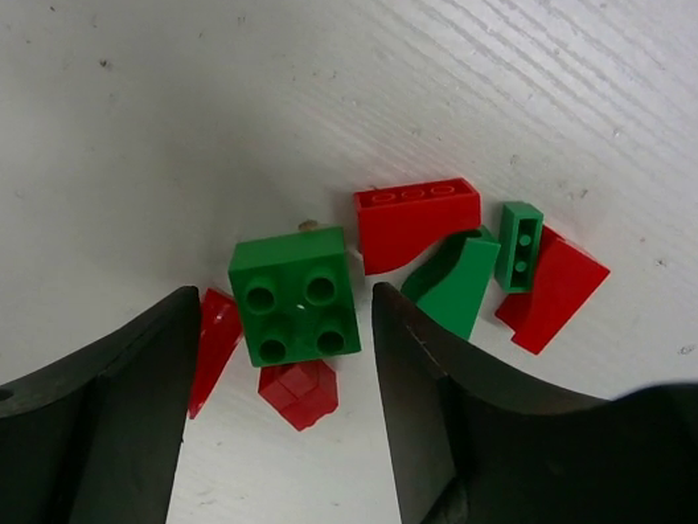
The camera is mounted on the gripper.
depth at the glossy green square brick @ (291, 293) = 5.4in
